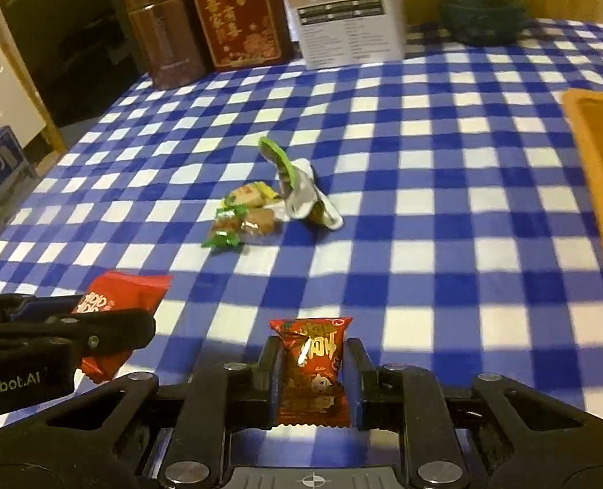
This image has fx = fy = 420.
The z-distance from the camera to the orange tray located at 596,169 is 0.196m.
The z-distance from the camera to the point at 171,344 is 0.265m.
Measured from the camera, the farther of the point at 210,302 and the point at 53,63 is the point at 53,63.
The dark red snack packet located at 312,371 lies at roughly 0.130m from the camera.
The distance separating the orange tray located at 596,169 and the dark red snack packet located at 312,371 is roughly 0.190m.
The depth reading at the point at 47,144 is 1.398m.
